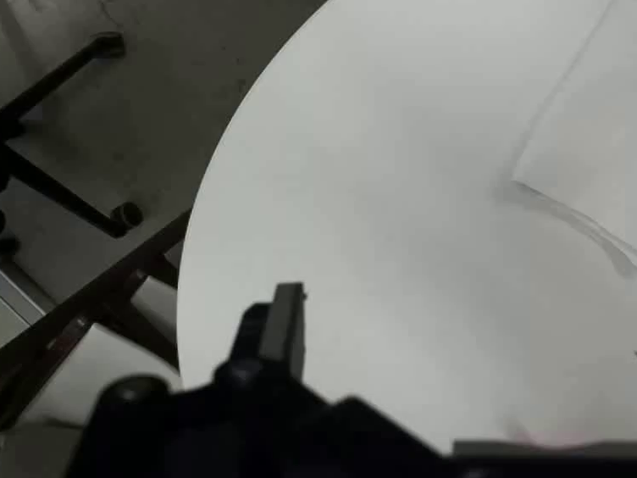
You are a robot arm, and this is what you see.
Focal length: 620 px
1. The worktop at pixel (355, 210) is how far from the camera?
I'd say 22.3 in.
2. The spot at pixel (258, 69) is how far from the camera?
I'd say 51.1 in.
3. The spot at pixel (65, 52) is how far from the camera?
I'd say 55.6 in.
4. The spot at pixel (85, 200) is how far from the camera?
I'd say 60.6 in.
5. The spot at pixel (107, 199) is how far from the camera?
I'd say 59.9 in.
